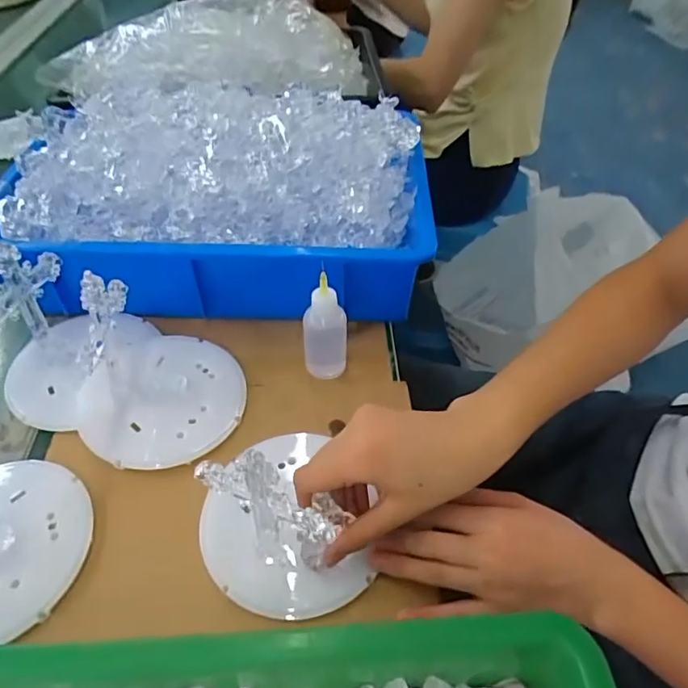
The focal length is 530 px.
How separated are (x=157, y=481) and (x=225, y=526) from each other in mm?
73

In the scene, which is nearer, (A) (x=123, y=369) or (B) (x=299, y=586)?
(B) (x=299, y=586)

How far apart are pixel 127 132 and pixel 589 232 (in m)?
1.26

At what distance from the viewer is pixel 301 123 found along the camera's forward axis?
18.76 inches

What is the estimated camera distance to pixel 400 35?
179.5 cm

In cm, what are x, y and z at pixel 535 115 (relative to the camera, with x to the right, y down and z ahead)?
(34.2, -40.8, 95.0)

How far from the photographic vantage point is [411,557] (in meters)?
0.33

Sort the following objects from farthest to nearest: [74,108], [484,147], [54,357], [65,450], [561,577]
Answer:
[484,147]
[74,108]
[54,357]
[65,450]
[561,577]

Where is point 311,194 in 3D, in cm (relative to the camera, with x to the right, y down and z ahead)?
(-3.0, -13.6, 48.4)

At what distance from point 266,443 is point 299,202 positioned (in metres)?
0.22

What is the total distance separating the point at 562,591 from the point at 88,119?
22.12 inches

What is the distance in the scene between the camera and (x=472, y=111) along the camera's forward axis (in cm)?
96.7

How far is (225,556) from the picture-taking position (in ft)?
1.13

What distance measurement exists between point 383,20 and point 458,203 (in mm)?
954

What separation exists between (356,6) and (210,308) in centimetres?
137.6

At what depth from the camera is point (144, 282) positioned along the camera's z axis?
0.47 metres

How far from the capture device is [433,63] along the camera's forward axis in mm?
855

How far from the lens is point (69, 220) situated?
47.9 centimetres

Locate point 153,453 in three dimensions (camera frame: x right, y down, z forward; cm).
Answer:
(-14.2, 8.2, 39.9)

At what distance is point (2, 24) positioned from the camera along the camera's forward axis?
4.973 ft

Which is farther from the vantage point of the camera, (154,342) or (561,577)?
(154,342)

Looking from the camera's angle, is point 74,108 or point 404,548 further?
point 74,108

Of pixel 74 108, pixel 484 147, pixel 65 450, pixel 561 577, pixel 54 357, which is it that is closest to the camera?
pixel 561 577
